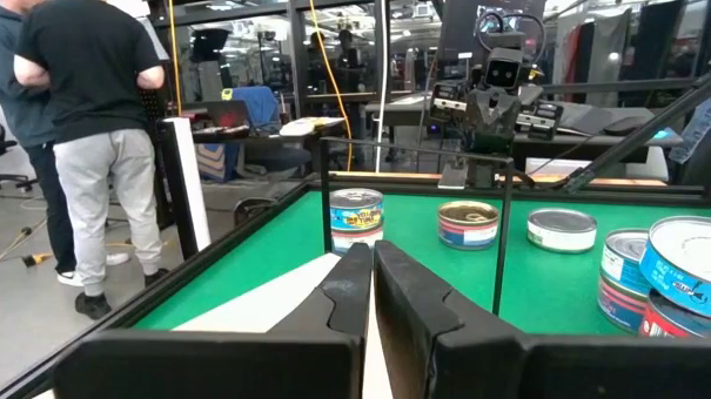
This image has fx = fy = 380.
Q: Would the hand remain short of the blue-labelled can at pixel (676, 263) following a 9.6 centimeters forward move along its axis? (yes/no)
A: Yes
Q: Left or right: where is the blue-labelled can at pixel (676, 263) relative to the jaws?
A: right
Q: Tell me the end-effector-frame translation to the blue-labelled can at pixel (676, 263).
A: Right by 24.2 centimeters, then down by 9.2 centimeters, then forward by 15.0 centimeters
